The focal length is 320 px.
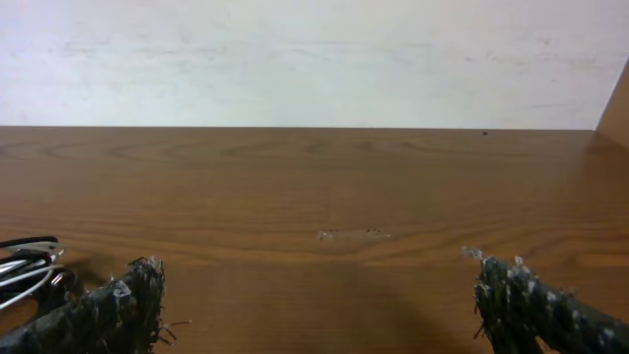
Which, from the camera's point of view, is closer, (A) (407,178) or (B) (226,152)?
(A) (407,178)

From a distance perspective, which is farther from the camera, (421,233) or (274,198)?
(274,198)

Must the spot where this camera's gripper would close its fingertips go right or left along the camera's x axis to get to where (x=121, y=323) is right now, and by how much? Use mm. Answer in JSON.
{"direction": "left", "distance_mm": 47}

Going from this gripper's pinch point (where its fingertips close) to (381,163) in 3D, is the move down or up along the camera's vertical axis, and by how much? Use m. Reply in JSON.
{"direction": "up", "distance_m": 0.054}

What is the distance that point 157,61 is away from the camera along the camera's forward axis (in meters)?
0.553

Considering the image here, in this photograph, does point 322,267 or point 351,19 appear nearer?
point 322,267

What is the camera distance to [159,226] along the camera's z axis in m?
0.370

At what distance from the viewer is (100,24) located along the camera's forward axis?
52.4 cm

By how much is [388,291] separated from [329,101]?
38.8cm

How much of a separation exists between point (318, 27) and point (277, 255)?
387mm

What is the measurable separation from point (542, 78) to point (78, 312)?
72.6 centimetres

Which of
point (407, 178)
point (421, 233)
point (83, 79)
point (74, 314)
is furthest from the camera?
point (83, 79)

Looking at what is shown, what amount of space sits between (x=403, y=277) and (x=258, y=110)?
41.0cm

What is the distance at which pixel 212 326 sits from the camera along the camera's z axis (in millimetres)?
263

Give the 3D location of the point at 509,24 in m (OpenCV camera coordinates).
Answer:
(0.334, -0.256, 0.533)

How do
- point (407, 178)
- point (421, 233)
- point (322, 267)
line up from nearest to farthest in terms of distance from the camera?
point (322, 267) < point (421, 233) < point (407, 178)

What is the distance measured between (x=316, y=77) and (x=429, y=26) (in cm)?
20.7

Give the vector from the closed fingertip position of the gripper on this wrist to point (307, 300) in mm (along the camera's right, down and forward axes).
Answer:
(-4, 77, 192)

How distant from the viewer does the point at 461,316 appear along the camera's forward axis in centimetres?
27.3

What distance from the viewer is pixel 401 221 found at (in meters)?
0.382

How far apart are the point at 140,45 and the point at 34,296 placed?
42.8 centimetres

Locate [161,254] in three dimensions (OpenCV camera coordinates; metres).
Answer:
(-0.157, 0.082, 0.332)

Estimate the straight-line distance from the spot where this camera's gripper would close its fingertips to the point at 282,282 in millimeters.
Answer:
221

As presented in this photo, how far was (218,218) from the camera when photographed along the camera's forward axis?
0.384 metres

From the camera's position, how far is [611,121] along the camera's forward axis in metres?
0.594

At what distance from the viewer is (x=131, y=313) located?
82mm

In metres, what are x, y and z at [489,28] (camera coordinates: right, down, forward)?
(0.302, -0.250, 0.536)
